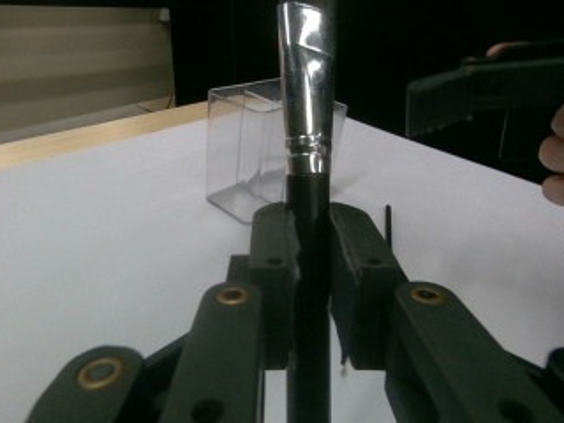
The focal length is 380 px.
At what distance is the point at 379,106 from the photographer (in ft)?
3.265

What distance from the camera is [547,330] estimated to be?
0.874ft

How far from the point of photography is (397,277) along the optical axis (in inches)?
2.79

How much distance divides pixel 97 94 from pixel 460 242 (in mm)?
1534

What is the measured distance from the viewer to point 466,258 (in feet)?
1.066

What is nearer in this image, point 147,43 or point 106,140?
point 106,140

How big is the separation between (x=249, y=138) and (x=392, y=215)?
0.162 m

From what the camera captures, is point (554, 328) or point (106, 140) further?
point (106, 140)

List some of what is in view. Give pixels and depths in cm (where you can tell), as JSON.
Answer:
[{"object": "brush", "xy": [307, 133], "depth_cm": 8.2}, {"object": "clear box", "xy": [245, 150]}]

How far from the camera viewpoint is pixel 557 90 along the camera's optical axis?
0.552 ft

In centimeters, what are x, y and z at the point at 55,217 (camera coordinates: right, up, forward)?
(-17.8, -0.5, 29.4)

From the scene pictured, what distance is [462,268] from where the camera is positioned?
1.022 ft

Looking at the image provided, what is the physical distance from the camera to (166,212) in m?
0.319

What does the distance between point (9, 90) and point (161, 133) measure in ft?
3.786

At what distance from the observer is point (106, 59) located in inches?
57.40

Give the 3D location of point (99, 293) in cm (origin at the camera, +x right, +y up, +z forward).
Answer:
(-11.6, -5.2, 23.8)

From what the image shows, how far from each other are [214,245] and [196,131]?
0.226 meters

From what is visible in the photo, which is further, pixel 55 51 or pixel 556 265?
pixel 55 51
